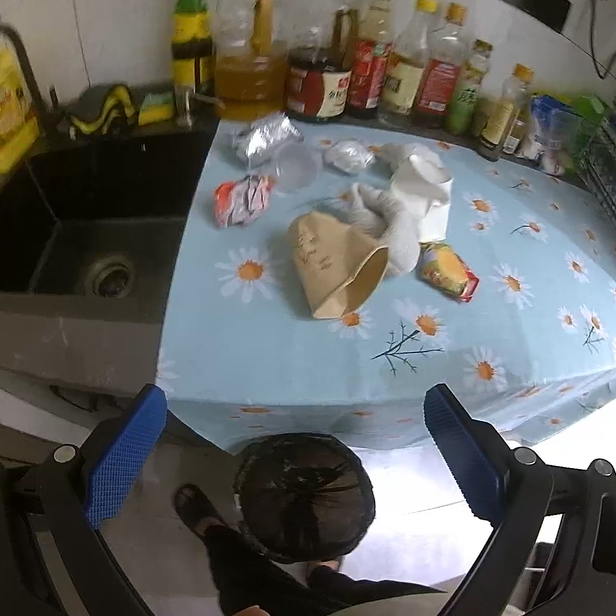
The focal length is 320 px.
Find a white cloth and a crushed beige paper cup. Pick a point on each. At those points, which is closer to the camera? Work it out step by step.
White cloth: at (375, 210), depth ≈ 30.3 cm
Crushed beige paper cup: at (340, 264), depth ≈ 25.8 cm
Depths: 25.8 < 30.3
Closer to the camera: crushed beige paper cup
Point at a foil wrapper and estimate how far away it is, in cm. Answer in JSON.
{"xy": [256, 142], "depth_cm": 36.1}
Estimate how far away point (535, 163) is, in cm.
51.5
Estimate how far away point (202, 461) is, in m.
0.946
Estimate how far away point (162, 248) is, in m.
0.556
